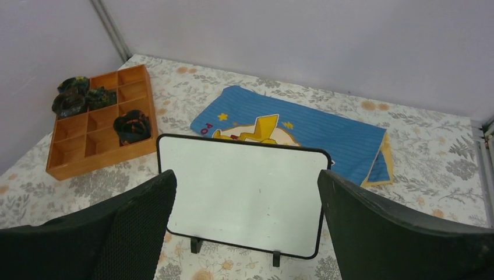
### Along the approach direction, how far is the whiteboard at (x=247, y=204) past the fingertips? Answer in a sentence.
In the pointing direction, the distance still to close between the jaws and the whiteboard at (x=247, y=204) is 118 millimetres.

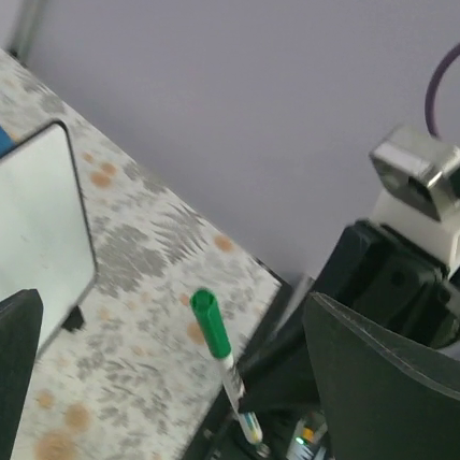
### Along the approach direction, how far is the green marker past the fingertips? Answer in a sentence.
In the pointing direction, the distance still to close between the jaws and the green marker is 30 millimetres.

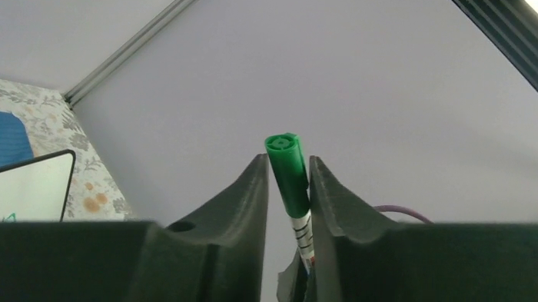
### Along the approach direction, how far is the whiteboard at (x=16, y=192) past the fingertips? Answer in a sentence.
In the pointing direction, the distance still to close between the jaws and the whiteboard at (x=16, y=192) is 106 millimetres.

